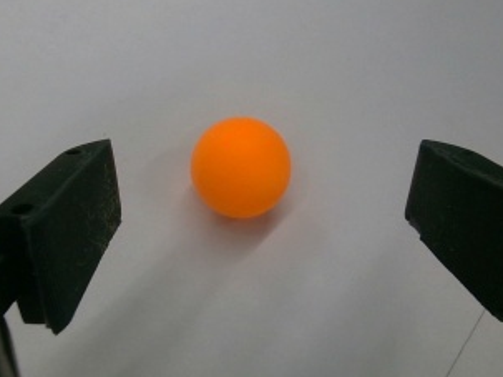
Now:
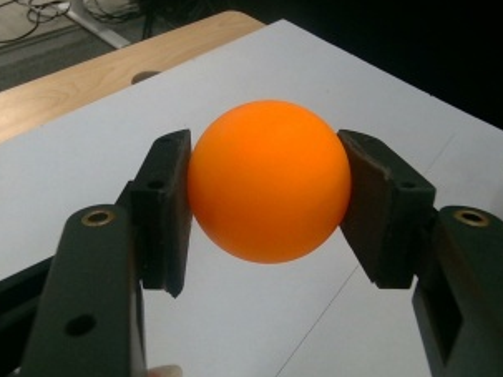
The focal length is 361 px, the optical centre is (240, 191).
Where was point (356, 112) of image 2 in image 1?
[461, 19]
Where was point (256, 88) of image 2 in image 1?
out of view
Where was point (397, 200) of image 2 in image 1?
on the gripper
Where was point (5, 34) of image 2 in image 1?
out of view
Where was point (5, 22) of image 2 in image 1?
out of view
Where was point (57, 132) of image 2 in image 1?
out of view
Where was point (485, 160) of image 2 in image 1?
out of view
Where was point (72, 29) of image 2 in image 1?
out of view
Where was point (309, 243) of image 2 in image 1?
moved
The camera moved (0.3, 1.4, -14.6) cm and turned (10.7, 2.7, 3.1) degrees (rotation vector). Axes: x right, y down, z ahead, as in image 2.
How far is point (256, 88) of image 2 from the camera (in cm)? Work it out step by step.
Match in image 1: out of view, so can't triangulate
Depth ≈ 43.3 cm
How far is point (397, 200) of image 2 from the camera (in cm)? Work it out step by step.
Match in image 1: it moves with the camera, so can't triangulate
Depth ≈ 8.0 cm
